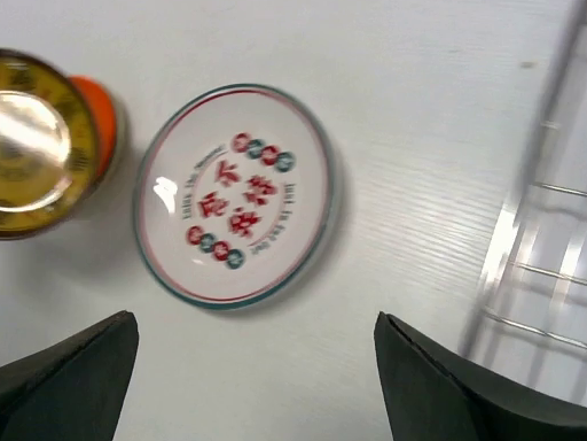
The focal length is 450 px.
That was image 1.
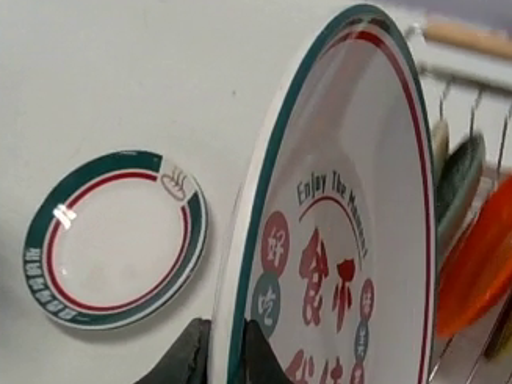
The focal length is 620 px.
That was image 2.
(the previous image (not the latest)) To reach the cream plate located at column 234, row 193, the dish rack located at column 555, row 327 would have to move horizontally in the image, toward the left.
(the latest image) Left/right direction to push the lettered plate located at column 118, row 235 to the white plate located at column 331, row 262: right.
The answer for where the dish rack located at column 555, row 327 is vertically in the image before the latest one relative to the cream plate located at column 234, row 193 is down.
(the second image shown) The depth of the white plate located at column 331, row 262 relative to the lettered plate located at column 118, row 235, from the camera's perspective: closer.
